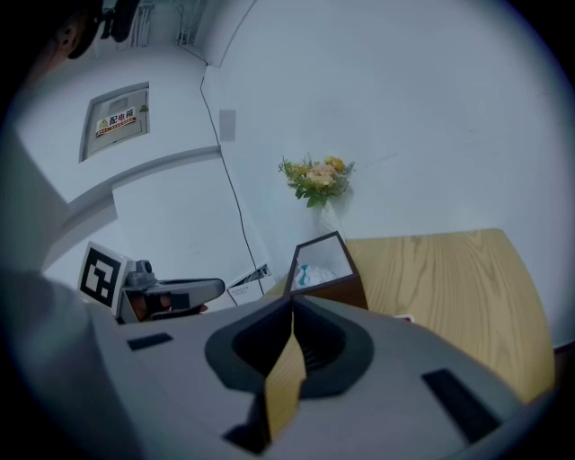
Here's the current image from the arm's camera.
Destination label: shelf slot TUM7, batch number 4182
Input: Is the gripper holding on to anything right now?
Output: No, the gripper doesn't appear to be holding anything.
Input: What's the depth to the box at (325, 270) in centimetres?
Output: 27.0
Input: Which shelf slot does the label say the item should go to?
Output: Shelf slot TUM7
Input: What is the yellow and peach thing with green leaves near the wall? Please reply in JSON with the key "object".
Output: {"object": "bouquet of flowers"}
Input: Depth of point (307, 305) from the viewer in centimetres?
Output: 8.7
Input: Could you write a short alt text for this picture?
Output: A fisheye view from a gripper facing a wooden table with an open box and a vase of flowers against a white wall.
